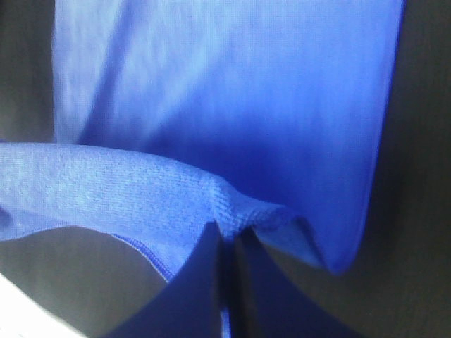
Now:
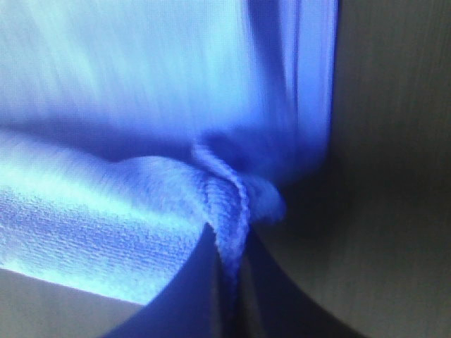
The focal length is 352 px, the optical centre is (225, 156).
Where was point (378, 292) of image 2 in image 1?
out of view
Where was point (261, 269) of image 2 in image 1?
on the gripper
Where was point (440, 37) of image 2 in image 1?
out of view
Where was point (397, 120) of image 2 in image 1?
out of view
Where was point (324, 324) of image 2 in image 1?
on the gripper
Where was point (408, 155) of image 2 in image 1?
out of view
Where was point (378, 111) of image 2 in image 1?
out of view
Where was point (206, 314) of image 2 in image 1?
on the gripper
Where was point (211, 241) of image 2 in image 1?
on the gripper
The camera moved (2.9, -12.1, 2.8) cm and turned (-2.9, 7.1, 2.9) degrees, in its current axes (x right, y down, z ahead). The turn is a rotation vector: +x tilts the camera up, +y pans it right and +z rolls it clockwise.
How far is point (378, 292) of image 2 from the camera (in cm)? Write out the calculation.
Match in image 1: out of view, so can't triangulate
Depth by eye ≈ 14.5 cm
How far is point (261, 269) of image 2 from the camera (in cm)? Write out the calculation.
Match in image 1: it moves with the camera, so can't triangulate
Depth by eye ≈ 8.6 cm
